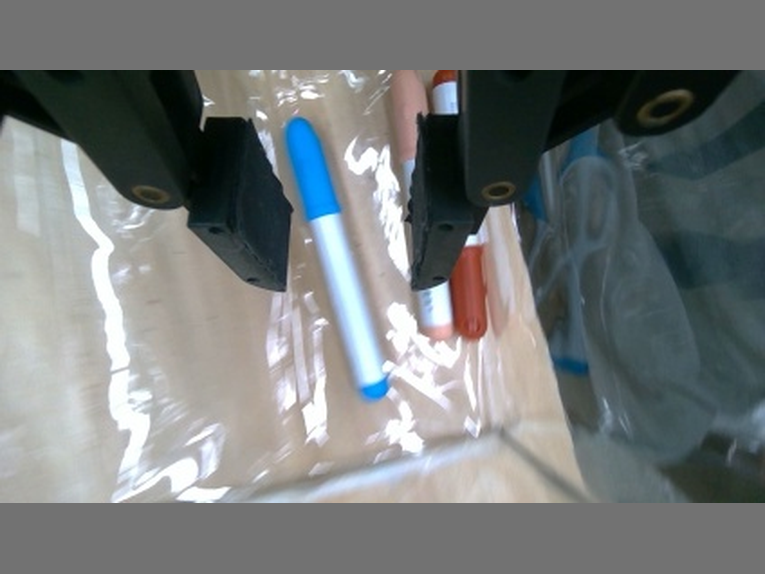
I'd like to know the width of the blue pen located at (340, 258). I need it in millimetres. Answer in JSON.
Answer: {"estimate_mm": 14}
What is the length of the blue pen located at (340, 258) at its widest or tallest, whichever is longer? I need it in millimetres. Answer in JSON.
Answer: {"estimate_mm": 137}
